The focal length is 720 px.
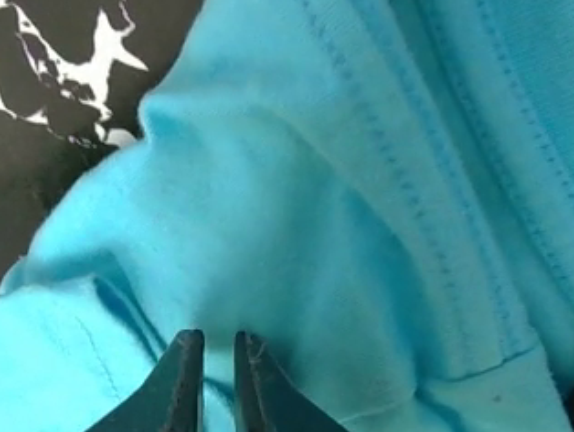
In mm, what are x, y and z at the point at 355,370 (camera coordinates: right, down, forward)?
(13, 30, 141)

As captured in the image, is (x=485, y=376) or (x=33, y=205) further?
(x=33, y=205)

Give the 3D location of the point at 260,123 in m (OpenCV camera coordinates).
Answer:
(-0.005, -0.017, 0.135)

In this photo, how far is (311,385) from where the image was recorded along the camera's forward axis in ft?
0.476

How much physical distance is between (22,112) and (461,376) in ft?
0.358

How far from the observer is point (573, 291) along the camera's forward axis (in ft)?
0.419

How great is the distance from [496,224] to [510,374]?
2.7cm

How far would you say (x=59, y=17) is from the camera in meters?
0.148

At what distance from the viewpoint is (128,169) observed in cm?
14.7

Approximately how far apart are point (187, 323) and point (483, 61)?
7.9 centimetres

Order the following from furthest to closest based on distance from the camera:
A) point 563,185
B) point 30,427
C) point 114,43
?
point 30,427 → point 114,43 → point 563,185

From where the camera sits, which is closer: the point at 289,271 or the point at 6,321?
the point at 289,271

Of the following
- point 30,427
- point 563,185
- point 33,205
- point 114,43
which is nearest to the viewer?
point 563,185

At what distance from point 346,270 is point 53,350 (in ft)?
0.259

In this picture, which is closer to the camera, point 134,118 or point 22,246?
point 134,118

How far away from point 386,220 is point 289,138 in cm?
2.3

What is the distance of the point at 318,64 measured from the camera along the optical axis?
0.414 feet

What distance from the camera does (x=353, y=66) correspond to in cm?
12.4

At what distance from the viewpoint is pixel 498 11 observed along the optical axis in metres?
0.119

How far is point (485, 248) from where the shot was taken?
126 millimetres

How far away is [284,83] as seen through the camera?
0.130 m

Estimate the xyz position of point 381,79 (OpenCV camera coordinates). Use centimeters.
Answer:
(1.5, -2.2, 12.2)
